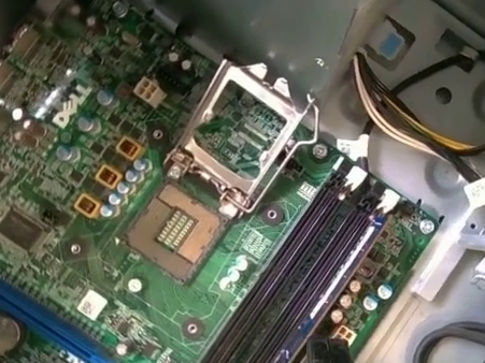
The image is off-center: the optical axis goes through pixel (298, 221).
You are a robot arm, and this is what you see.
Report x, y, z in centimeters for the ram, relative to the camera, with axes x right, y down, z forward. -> (1.9, 3.1, 21.7)
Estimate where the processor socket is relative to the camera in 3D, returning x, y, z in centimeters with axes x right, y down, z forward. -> (-6.3, 0.6, 22.6)
